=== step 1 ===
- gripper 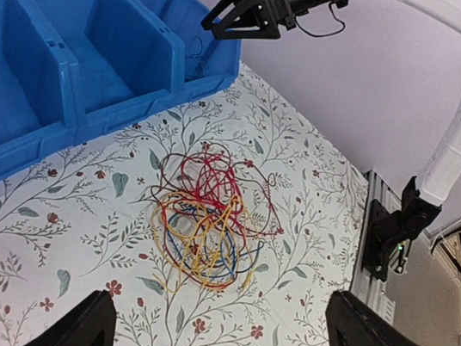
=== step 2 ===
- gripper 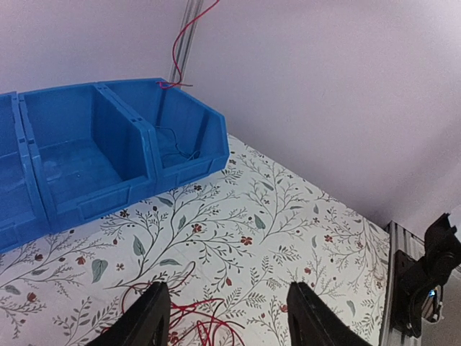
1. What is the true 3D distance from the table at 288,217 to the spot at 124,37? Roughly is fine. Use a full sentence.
The segment joining the table at 288,217 and the spot at 124,37 has a length of 54 centimetres.
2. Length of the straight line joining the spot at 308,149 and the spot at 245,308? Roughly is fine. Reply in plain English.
Straight-line distance, the spot at 308,149 to the spot at 245,308: 43 centimetres.
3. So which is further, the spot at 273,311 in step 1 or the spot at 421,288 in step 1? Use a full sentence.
Out of the spot at 273,311 in step 1 and the spot at 421,288 in step 1, the one further from the camera is the spot at 421,288 in step 1.
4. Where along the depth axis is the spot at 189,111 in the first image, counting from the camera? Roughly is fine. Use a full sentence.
In camera coordinates, the spot at 189,111 in the first image has a depth of 45 centimetres.
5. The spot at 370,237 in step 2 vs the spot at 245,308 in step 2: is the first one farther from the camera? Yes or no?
yes
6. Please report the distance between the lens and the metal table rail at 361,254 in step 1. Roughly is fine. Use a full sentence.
Measured from the camera, the metal table rail at 361,254 in step 1 is 49 centimetres away.
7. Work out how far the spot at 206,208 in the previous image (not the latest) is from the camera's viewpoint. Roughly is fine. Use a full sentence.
The estimated depth of the spot at 206,208 in the previous image (not the latest) from the camera is 37 centimetres.
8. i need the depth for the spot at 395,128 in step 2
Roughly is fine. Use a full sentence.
The picture puts the spot at 395,128 in step 2 at a depth of 45 centimetres.
